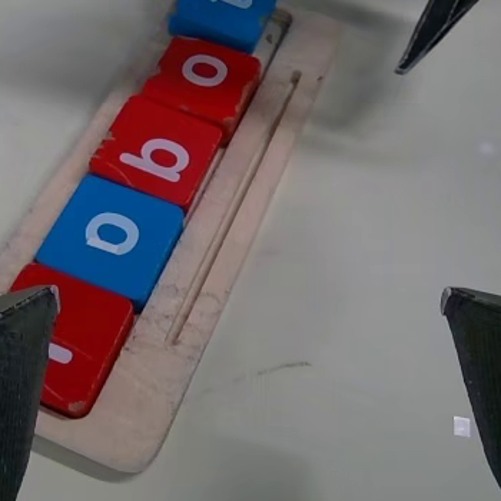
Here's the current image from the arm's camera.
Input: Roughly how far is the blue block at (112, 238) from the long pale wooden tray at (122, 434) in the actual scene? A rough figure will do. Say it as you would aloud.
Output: five centimetres
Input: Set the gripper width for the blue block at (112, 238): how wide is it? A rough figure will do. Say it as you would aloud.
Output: three centimetres
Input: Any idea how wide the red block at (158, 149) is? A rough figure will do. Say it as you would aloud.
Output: three centimetres
